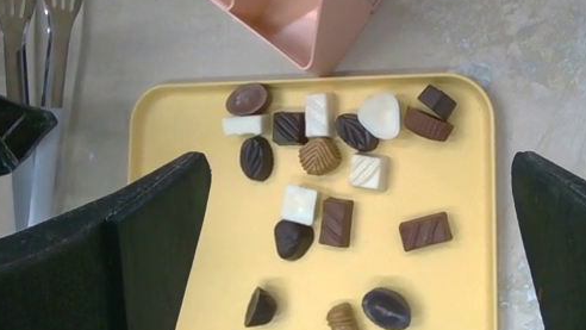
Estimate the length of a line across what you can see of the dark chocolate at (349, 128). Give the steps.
Actual span ≈ 3.5 cm
Edge pixels: (338, 116), (370, 150)
Span in the image = √((370 - 338)² + (150 - 116)²) = 47 px
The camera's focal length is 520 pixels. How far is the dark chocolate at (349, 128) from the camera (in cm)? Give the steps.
Depth = focal length · actual span / span in the image = 520 · 3.5 / 47 = 38.7 cm
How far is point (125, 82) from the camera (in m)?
0.469
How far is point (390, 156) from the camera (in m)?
0.390
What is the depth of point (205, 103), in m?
0.440
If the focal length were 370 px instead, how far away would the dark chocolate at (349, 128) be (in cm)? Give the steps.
Depth = focal length · actual span / span in the image = 370 · 3.5 / 47 = 27.6 cm
